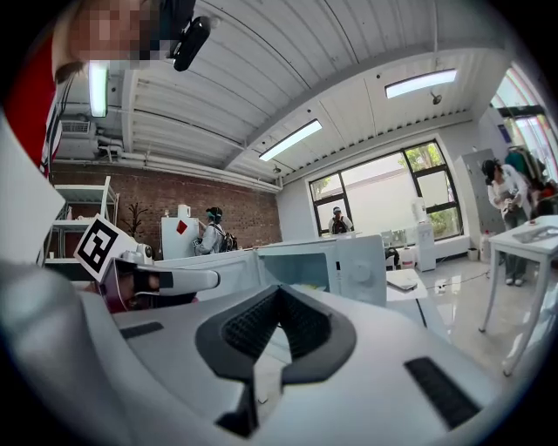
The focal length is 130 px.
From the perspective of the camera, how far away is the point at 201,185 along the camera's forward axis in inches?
92.91

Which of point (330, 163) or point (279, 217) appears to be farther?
point (279, 217)

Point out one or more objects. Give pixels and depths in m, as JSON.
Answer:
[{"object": "microwave", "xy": [344, 266], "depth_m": 0.248}]

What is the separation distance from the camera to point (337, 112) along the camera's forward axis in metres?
1.611

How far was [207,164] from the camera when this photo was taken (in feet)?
8.030

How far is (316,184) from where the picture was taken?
3.339 meters

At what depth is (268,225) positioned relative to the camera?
358.5 cm

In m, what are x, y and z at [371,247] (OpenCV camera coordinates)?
(0.173, 0.052, 0.211)

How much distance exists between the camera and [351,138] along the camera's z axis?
2.211 meters

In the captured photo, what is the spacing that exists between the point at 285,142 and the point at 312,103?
65.4 centimetres

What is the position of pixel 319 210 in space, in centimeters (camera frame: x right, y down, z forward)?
(105.0, -24.8, 328.6)

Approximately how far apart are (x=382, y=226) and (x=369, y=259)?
9.737 feet

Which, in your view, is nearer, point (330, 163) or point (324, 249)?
point (324, 249)

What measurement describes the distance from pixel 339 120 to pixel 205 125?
6.987ft

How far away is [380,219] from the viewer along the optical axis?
2389mm

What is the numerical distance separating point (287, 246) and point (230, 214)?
260.3 centimetres

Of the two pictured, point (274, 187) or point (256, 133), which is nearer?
point (256, 133)

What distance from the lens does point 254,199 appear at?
3.349 meters
